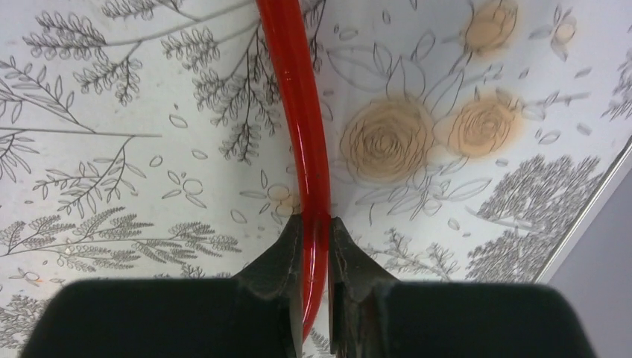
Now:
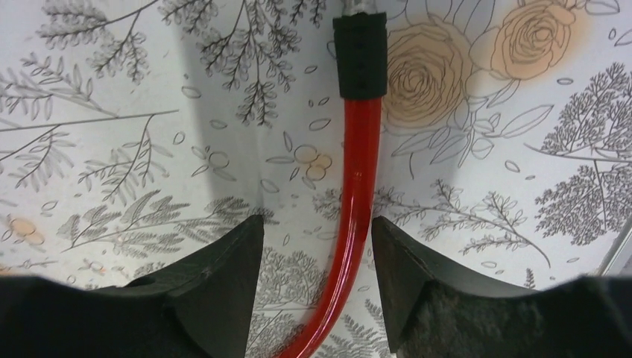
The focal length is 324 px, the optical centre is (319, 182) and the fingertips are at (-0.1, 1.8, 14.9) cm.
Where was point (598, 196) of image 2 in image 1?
[515, 256]
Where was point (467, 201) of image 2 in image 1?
[413, 249]
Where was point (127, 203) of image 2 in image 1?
[85, 216]
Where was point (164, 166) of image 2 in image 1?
[134, 185]
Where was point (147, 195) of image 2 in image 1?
[110, 211]
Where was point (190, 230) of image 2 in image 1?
[149, 249]
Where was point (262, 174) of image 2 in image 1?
[234, 205]
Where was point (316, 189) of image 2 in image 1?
[282, 224]
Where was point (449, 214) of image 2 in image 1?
[396, 258]
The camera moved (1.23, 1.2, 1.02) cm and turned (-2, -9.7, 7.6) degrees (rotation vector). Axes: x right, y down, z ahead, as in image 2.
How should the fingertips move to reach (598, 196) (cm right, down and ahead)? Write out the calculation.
Match in image 1: (515, 256)
Lens distortion: small
Without the rotation = (515, 256) rotated by (2, 9.7, -7.6) degrees = (606, 219)
Shift in y = 219 - 196 = 23 px
Pixels from centre = 219 - 182 = 37 px
Depth = (focal length * move down - pixels from centre * move ahead) / shift = (324 * 1.2 - 37 * 1.02) / 23 = (388.8 - 37.74) / 23 = 351.06 / 23 = 15.3 cm
Right of the camera ~ 13.4 cm
Down from the camera ~ 0.7 cm
Offset = (right, down, depth) - fingertips = (13.4, 0.7, 15.3) - (-0.1, 1.8, 14.9) = (13.5, -1.1, 0.4) cm
Is that point where the fingertips would close? no
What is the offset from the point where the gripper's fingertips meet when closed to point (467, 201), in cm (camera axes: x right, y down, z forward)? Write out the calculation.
Match in image 1: (413, 249)
Lens distortion: small
Without the rotation = (413, 249) rotated by (2, 9.7, -7.6) degrees = (483, 224)
Shift in y = 224 - 201 = 23 px
Pixels from centre = 224 - 182 = 42 px
Depth = (focal length * move down - pixels from centre * move ahead) / shift = (324 * 1.2 - 42 * 1.02) / 23 = (388.8 - 42.84) / 23 = 345.96 / 23 = 15.0 cm
Right of the camera = (x - centre x) * depth / focal length = (467 - 319) * 15.0 / 324 = 6.9 cm
Down from the camera = (y - centre y) * depth / focal length = (201 - 182) * 15.0 / 324 = 0.9 cm
Offset = (right, down, depth) - fingertips = (6.9, 0.9, 15.0) - (-0.1, 1.8, 14.9) = (7.0, -0.9, 0.1) cm
Is that point where the fingertips would close? no
